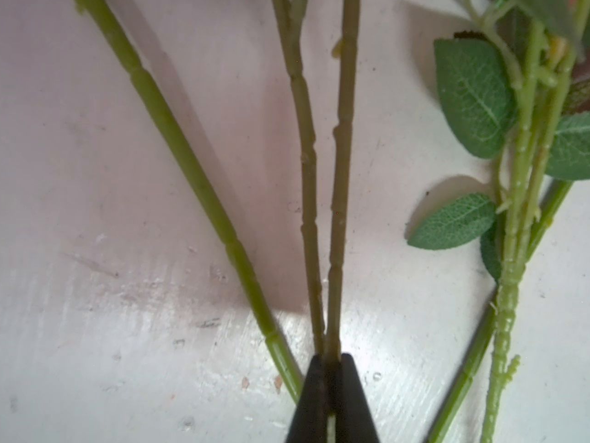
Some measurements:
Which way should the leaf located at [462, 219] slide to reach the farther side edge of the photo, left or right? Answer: left
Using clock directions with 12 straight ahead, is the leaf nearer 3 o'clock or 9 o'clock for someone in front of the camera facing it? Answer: 9 o'clock
